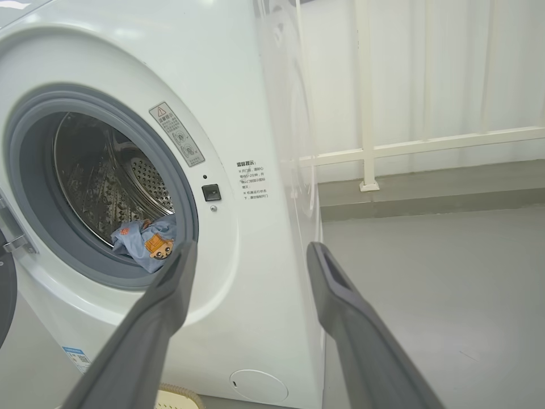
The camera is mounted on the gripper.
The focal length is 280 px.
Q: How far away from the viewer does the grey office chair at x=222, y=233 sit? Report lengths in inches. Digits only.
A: grey office chair not found
